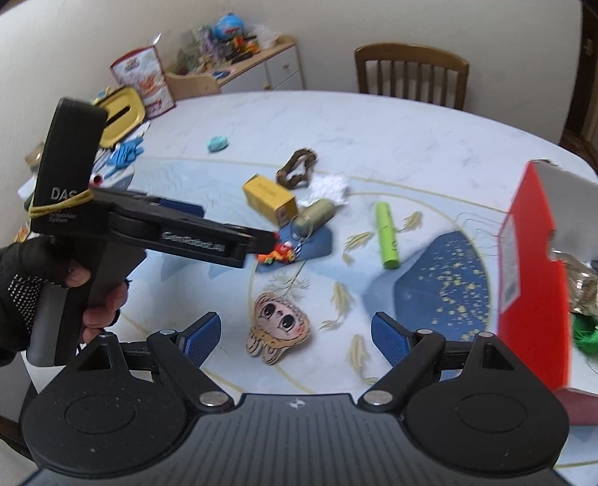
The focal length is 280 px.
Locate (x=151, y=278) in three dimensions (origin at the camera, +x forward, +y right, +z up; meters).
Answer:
(0.311, -0.177, -0.035)

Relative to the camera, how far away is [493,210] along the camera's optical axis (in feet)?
0.95

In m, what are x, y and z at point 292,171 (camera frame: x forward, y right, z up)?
(0.392, -0.005, 0.112)

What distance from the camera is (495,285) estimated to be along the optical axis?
9.07 inches

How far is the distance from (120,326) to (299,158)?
0.33 metres

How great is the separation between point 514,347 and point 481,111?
47.50 inches

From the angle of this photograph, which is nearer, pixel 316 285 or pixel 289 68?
pixel 316 285

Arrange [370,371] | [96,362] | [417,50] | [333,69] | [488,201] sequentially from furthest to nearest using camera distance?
1. [333,69]
2. [417,50]
3. [488,201]
4. [370,371]
5. [96,362]

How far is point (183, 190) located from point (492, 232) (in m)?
0.44

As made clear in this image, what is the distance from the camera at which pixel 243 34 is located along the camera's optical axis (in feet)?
3.10

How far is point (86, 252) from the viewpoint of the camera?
0.453ft

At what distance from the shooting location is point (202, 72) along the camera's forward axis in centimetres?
85.7

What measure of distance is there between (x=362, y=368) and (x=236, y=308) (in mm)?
133

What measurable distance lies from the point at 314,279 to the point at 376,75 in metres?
1.04

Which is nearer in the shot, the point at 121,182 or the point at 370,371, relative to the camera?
the point at 370,371

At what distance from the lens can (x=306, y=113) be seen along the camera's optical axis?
51.2 centimetres

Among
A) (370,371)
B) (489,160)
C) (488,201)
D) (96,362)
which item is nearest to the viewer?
(96,362)

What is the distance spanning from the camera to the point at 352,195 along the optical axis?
341 mm

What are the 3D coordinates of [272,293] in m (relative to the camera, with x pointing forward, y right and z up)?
(0.273, -0.023, -0.043)

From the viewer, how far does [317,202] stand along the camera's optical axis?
0.31 metres

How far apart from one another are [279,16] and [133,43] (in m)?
0.65

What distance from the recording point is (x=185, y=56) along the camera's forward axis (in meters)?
0.80

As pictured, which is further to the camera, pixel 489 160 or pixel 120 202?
pixel 489 160
